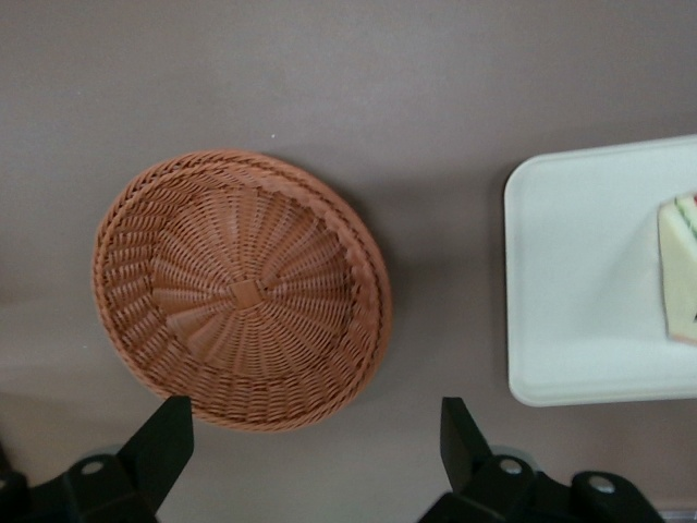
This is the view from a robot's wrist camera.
> Quick one: depth of the sandwich at (677, 267)? [millimeters] Number only.
404
> Estimate the camera's range to the reddish-brown basket at (242, 288). [millimeters] Number only.
444
> What is the direct line distance between the reddish-brown basket at (242, 288) and the sandwich at (677, 267)? [millimeters] Number only.
431
> Camera-to-point (207, 120) range? [millimeters] Number only.
403
> the depth at point (554, 156)? [millimeters] Number only.
384
> Determine the additional camera distance of point (33, 436) over point (330, 327). [millimeters] Number only.
106
> What depth would a depth sensor at the camera report for point (390, 203)? [millimeters] Number only.
413
